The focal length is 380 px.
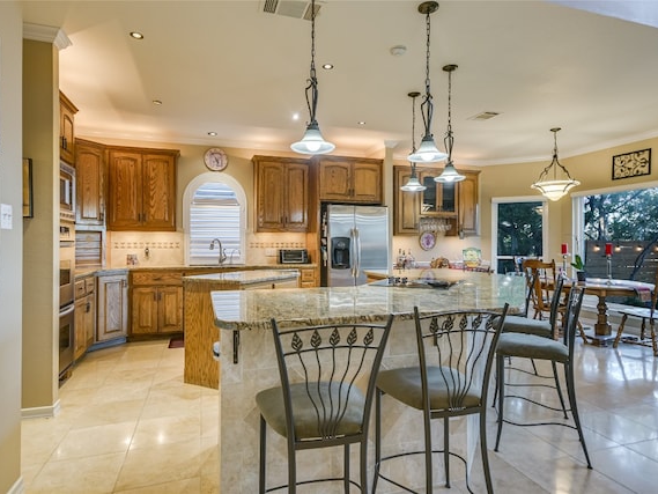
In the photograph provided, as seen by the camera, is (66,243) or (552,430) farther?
(66,243)

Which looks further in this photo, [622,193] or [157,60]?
[622,193]

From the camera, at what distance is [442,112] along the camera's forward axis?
4.48m

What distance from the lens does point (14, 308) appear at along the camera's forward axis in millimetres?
1875

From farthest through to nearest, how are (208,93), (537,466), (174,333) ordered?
(174,333)
(208,93)
(537,466)

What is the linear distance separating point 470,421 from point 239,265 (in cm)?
376

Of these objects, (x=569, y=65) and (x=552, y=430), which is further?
(x=569, y=65)

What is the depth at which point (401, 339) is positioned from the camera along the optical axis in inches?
76.3

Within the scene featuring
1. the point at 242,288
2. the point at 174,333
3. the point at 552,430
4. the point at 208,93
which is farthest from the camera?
the point at 174,333

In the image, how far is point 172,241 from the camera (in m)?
5.52

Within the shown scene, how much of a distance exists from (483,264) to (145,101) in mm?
5713

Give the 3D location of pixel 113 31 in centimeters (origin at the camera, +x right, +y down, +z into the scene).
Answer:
(-155, -155, 277)

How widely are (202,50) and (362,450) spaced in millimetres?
3028

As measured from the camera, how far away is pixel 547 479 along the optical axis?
204cm

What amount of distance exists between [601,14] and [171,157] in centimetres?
476

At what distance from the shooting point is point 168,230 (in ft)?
17.3

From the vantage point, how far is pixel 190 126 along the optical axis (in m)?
5.02

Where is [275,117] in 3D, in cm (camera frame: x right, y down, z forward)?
(-64, -155, 462)

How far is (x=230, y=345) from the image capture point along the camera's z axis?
1669mm

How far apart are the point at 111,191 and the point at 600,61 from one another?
5402mm

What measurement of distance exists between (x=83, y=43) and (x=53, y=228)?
142 cm

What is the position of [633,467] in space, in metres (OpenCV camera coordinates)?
(1.69, 1.23, 2.14)

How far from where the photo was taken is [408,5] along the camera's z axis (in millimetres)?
2444
